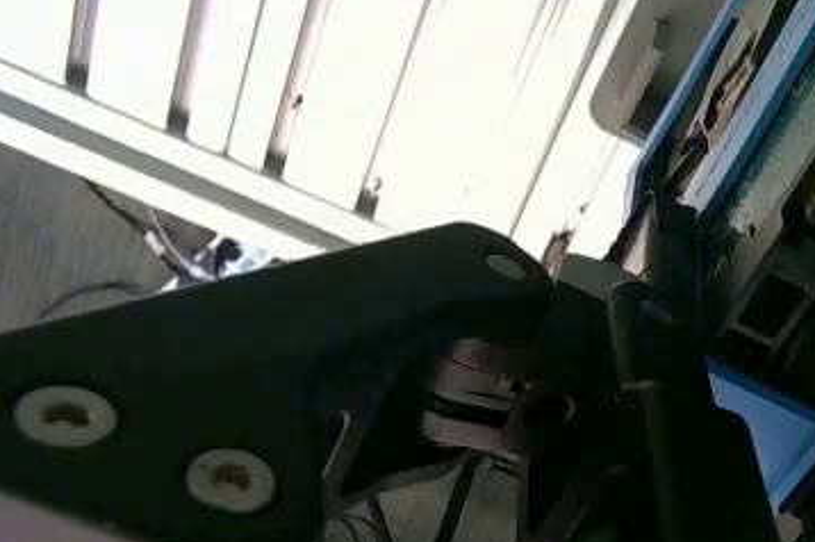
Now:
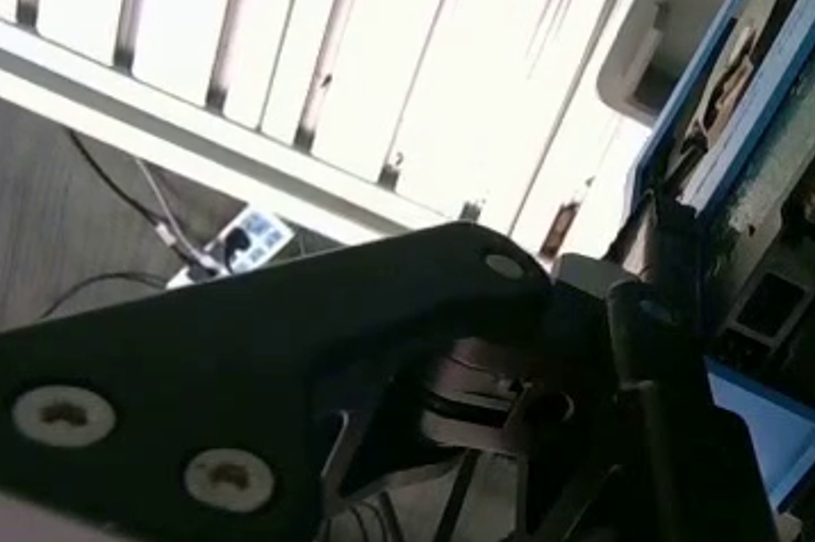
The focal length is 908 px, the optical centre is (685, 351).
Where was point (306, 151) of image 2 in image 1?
[276, 177]
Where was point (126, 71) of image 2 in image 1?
[80, 91]
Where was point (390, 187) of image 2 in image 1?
[368, 215]
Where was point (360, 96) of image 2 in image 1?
[334, 117]
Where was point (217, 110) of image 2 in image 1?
[179, 133]
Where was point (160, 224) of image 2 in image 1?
[149, 233]
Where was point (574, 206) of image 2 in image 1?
[567, 234]
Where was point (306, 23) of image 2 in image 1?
[274, 39]
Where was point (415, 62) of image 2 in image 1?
[394, 80]
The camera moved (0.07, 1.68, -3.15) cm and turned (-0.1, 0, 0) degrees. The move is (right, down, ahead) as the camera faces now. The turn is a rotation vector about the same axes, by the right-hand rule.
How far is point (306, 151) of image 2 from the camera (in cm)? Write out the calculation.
Same point in image 1: (276, 177)
Lens distortion: small
Without the rotation = (276, 177) rotated by (0.1, 0, 0) degrees = (276, 175)
Shift in x = 276 − 306 = -30 px
Pixels from centre = 276 − 685 = -409 px
Depth = (focal length × move right − pixels from centre × move ahead) / shift = (908 × 0.07 − (-409) × (-3.15)) / (-30) = (63.56 − 1288.35) / (-30) = -1224.79 / (-30) = 40.8 cm
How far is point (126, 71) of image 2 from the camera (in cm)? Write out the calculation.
Same point in image 1: (80, 91)
Lens distortion: too large to triangulate
Estimated depth ≈ 39.1 cm
